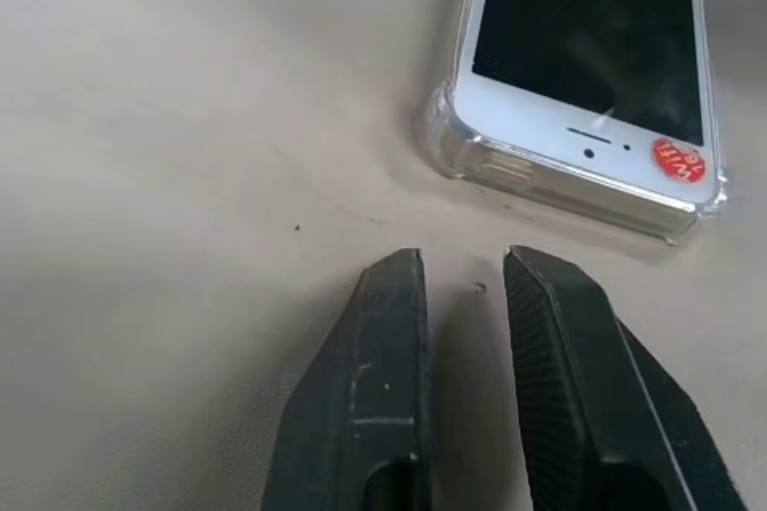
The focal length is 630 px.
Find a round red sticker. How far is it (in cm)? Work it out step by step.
Location: (681, 162)
Opposite edges: (652, 152), (705, 172)
Size in the image = sqrt((705 - 652)**2 + (172 - 152)**2) = 57 px
Actual size ~ 1.1 cm
Depth = focal length * actual size / size in the image = 630 * 1.1 / 57 = 12.2 cm
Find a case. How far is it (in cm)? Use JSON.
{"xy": [463, 154], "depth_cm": 11.3}
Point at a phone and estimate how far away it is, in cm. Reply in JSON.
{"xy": [580, 82], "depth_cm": 12.4}
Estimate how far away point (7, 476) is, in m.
0.08
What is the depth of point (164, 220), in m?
0.10
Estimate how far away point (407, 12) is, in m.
0.14
